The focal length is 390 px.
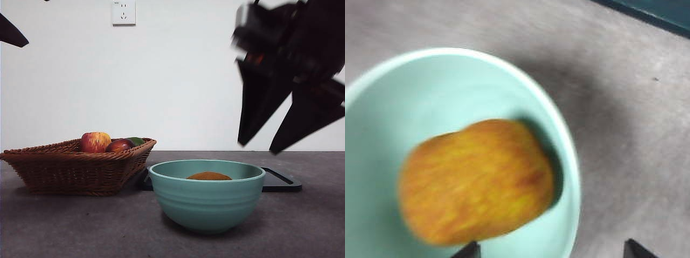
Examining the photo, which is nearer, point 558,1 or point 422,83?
point 422,83

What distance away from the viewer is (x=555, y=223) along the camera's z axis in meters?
0.177

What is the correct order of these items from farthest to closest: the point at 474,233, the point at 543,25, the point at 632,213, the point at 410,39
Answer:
the point at 410,39 → the point at 543,25 → the point at 632,213 → the point at 474,233

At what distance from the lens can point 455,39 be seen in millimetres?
232

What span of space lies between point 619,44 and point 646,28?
0.63 inches

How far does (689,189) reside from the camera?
0.588 feet

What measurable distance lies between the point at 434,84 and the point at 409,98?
0.014 metres

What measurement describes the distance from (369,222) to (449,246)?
49 mm

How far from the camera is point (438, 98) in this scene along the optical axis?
197mm

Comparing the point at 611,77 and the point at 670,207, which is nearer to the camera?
the point at 670,207

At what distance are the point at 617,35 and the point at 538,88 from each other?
68 millimetres

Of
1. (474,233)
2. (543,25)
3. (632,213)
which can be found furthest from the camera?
(543,25)

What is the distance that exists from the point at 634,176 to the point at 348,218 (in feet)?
0.446

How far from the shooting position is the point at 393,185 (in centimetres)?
20.5

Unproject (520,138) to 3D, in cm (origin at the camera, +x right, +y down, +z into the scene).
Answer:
(0.2, 0.4, 17.4)

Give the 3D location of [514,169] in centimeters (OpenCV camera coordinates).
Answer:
(-0.1, 1.7, 16.3)

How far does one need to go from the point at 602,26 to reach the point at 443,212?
0.405ft

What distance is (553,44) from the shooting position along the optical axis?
214 millimetres

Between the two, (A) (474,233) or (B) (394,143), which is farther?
(B) (394,143)

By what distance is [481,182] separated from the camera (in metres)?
0.162

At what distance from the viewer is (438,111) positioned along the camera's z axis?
0.662 feet

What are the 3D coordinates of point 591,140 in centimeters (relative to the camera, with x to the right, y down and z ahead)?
(3.7, 0.6, 19.8)

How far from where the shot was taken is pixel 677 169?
0.182 m
